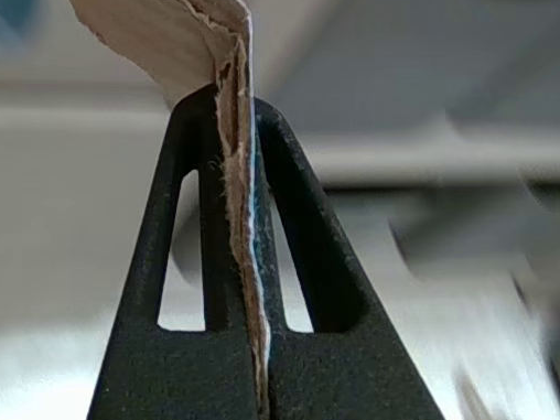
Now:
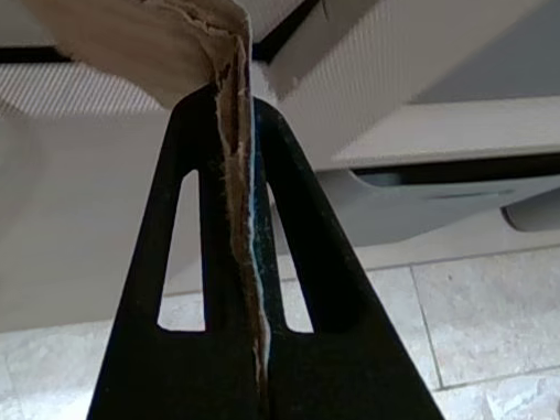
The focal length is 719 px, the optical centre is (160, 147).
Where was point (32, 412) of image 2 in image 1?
[36, 384]
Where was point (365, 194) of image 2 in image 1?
hidden
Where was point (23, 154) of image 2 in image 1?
[63, 143]
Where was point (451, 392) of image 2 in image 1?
hidden
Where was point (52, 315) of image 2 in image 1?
[56, 305]
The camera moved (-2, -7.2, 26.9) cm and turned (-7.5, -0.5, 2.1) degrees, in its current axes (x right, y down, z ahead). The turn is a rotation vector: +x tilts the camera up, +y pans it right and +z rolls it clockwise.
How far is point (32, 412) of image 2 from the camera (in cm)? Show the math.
Same point in image 1: (36, 384)
Lens distortion: small
With the camera's turn undone = (36, 384) rotated by (7.5, 0.5, -2.1) degrees = (53, 287)
Parallax in y = 287 - 412 = -125 px
Pixels from centre = 287 - 147 = 140 px
Depth = (focal length * move down - pixels from centre * move ahead) / parallax = (719 * (-7.2) - 140 * 26.9) / (-125) = (-5176.8 - 3766) / (-125) = -8942.8 / (-125) = 71.5 cm
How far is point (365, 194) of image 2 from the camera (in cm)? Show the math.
Same point in image 1: hidden, so can't triangulate
Estimated depth ≈ 53.8 cm
